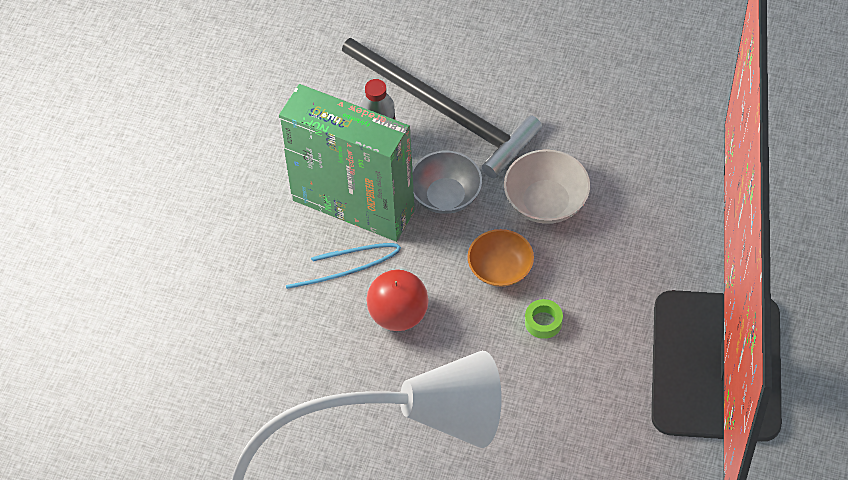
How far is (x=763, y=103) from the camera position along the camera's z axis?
6.814ft

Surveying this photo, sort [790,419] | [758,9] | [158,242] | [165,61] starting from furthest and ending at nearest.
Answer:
[165,61] > [158,242] > [790,419] > [758,9]

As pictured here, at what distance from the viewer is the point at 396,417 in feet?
8.013

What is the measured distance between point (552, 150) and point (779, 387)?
1.540 ft

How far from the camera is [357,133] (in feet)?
8.008

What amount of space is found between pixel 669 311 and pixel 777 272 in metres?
0.169

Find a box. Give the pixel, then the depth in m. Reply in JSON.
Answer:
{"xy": [348, 161], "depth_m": 2.476}

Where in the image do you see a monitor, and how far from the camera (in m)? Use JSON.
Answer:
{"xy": [746, 293], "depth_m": 2.103}

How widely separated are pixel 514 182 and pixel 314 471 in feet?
1.699

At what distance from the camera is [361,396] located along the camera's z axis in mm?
1991

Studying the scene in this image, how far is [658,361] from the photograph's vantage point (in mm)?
2466

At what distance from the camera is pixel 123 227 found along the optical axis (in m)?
2.618

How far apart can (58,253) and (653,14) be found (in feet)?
3.153

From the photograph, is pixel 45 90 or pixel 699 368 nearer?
pixel 699 368

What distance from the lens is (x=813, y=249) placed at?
2.568 metres

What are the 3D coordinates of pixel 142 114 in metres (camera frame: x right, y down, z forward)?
(-0.417, -0.186, 2.726)

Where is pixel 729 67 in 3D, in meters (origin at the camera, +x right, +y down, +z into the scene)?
(0.456, -0.257, 2.745)

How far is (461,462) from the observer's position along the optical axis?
2404 mm

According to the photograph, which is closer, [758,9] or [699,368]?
[758,9]
